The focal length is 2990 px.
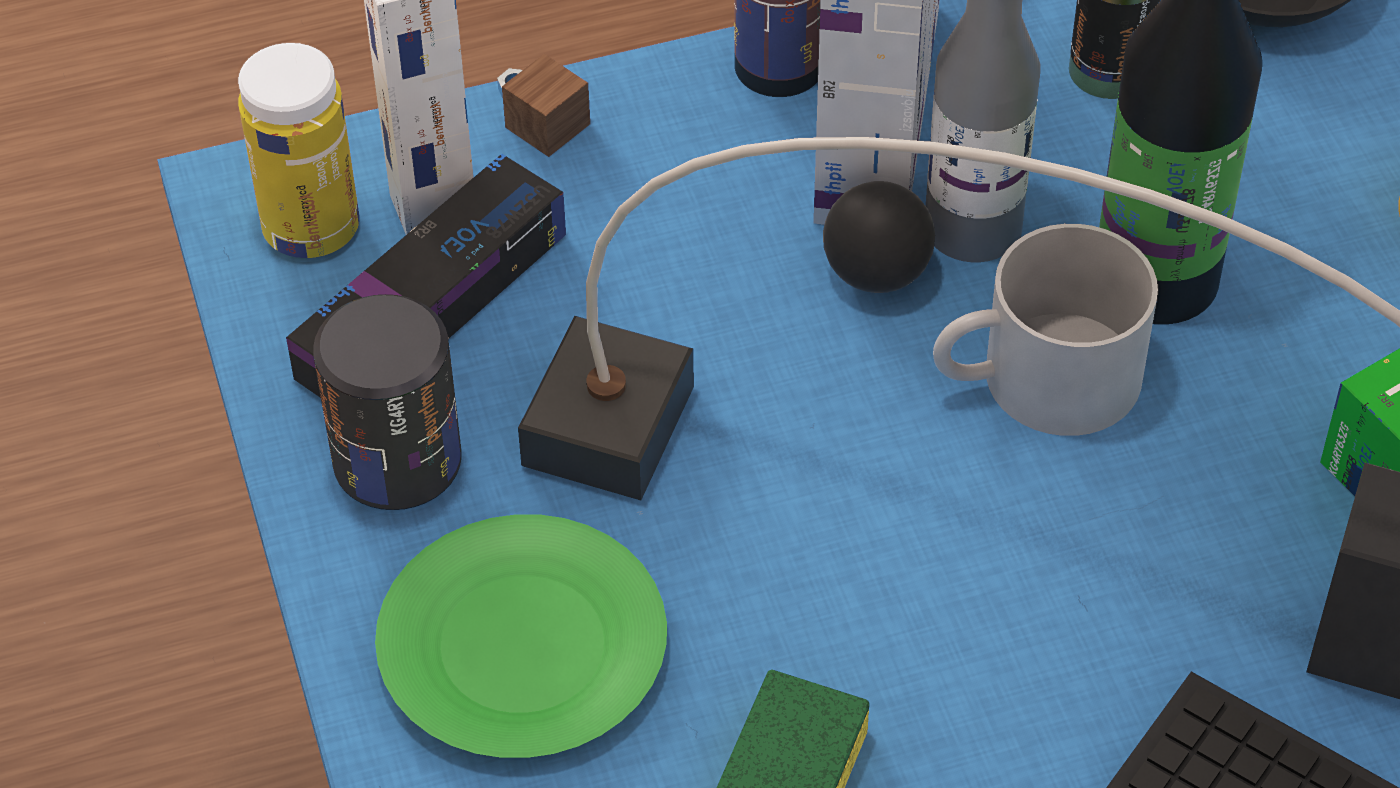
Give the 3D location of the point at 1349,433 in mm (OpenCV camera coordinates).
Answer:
(363, 22, 1671)

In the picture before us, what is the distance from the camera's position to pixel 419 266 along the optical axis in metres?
1.757

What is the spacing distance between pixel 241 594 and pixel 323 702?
1.022 metres

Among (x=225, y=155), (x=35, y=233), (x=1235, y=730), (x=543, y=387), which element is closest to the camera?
(x=1235, y=730)

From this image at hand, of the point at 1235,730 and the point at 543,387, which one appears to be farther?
the point at 543,387

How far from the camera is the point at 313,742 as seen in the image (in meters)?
2.526

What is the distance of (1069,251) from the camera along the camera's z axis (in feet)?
5.689

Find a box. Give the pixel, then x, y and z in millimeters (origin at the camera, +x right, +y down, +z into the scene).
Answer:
(454,254), at (-145, -82, 1763)

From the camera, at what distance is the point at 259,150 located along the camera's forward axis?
1742 mm

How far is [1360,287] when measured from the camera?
56.07 inches

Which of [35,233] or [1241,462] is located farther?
[35,233]

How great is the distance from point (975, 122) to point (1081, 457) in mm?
202

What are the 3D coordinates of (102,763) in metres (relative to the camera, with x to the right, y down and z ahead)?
(-0.503, 0.311, 2.515)

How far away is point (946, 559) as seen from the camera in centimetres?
167.3

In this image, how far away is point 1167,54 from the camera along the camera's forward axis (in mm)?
1624

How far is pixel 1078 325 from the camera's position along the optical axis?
177.3cm

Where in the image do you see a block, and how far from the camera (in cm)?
[546, 105], 184.1 cm

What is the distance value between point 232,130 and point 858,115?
1.343m

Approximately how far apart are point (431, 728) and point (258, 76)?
40.2cm
